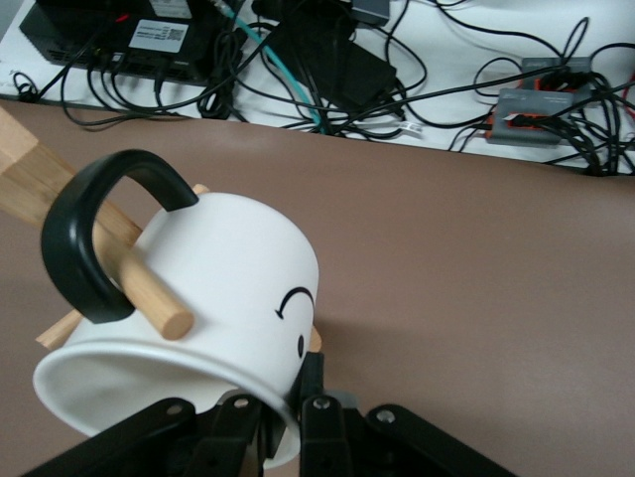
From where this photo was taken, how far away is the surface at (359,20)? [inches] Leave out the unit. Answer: 23.4
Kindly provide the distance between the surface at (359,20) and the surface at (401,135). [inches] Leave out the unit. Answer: 8.3
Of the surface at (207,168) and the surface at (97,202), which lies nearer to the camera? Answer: surface at (97,202)
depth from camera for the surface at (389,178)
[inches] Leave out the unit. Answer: 19.7
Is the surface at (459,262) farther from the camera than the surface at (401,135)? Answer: No.
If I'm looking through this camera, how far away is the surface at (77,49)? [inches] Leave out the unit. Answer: 21.5
